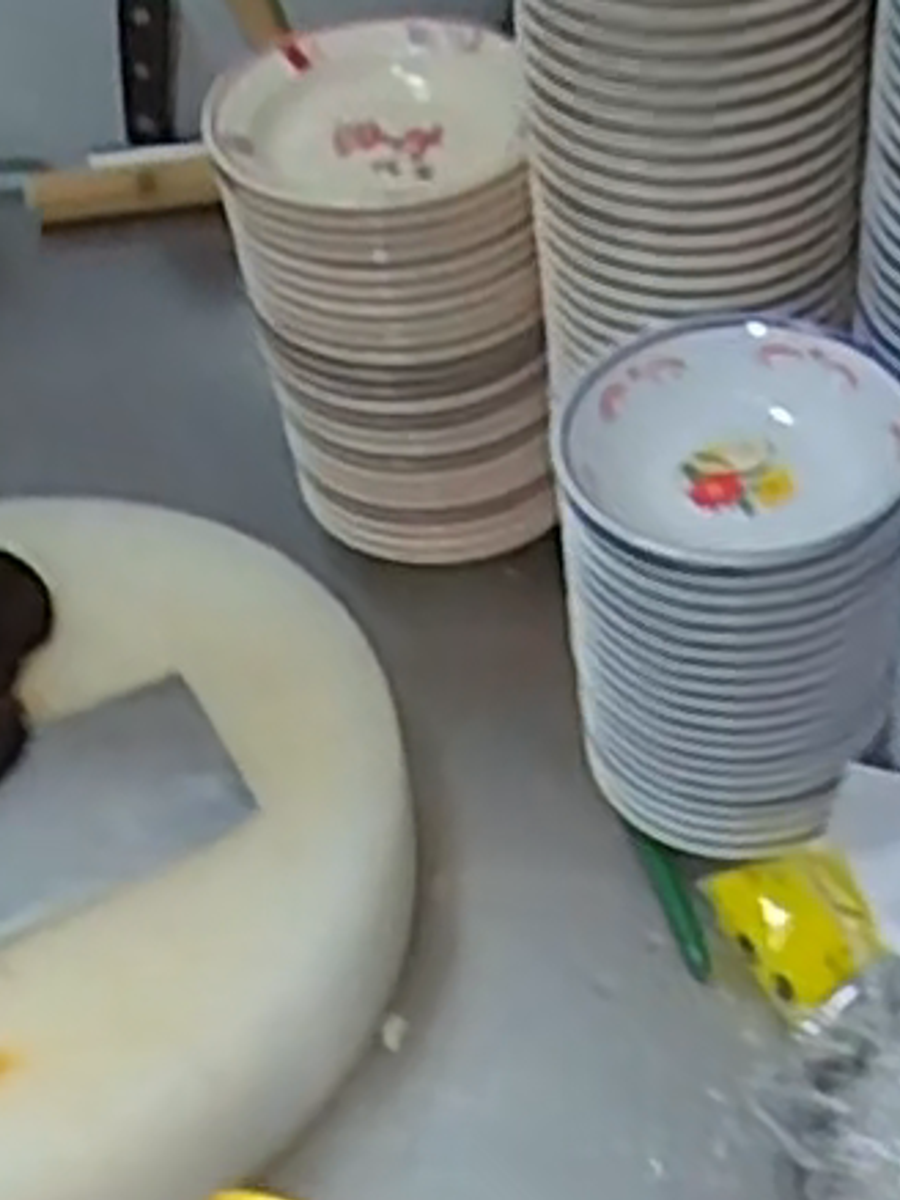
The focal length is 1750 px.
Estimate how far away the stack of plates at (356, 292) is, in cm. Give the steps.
Endpoints: (356, 20), (408, 565)
Physical size ~ 26.7 cm
Size in pixels = sqrt((408 - 356)**2 + (565 - 20)**2) = 547 px
Depth = focal length * physical size / size in pixels = 1750 * 26.7 / 547 = 85.4 cm
